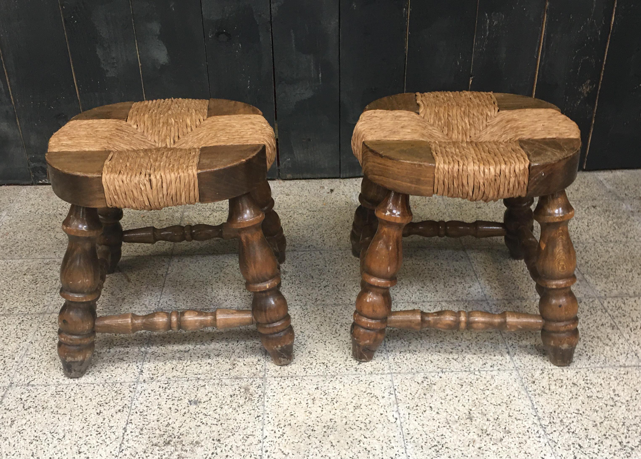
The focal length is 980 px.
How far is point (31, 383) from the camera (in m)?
1.56
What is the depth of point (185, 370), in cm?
158.1
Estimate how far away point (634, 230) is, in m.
1.97
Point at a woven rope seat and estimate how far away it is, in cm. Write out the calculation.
Pixel: (467, 145)
Edge pixels: (352, 139), (579, 151)
Span in the image = sqrt((579 - 352)**2 + (151 - 139)**2) = 227 px
Actual span ~ 34.1 cm
Distance = focal length * actual span / span in the image = 980 * 34.1 / 227 = 147.2 cm
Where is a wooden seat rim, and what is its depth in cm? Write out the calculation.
Pixel: (213, 162)
Edge pixels: (47, 170), (265, 154)
Span in the image = sqrt((265 - 47)**2 + (170 - 154)**2) = 219 px
Actual span ~ 31.9 cm
Distance = focal length * actual span / span in the image = 980 * 31.9 / 219 = 142.7 cm
